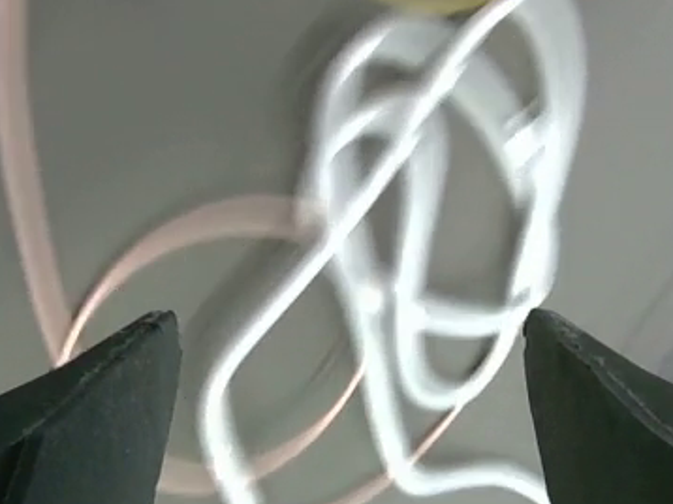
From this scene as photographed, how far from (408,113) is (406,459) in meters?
0.166

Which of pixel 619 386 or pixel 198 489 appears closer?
pixel 619 386

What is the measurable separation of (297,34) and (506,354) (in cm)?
18.8

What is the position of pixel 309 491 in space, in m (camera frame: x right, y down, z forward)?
(-0.011, 0.099, 0.305)

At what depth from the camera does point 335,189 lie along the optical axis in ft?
0.768

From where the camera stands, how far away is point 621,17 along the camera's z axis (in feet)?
0.994

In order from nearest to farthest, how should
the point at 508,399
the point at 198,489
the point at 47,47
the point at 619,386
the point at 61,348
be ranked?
the point at 619,386
the point at 47,47
the point at 61,348
the point at 198,489
the point at 508,399

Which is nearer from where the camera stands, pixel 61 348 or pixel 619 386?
pixel 619 386

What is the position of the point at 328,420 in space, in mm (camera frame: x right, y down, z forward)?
(-3, 67, 294)

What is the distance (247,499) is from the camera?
0.277m

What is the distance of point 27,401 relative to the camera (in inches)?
3.86

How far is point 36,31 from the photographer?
0.592ft

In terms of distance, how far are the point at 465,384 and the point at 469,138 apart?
0.387 feet

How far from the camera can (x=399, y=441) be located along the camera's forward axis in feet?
1.063

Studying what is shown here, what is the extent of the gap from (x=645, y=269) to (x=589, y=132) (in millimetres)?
112

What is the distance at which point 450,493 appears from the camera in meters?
0.367

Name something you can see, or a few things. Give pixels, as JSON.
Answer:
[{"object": "coiled white cord", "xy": [438, 213]}]

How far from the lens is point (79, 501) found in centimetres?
9.9
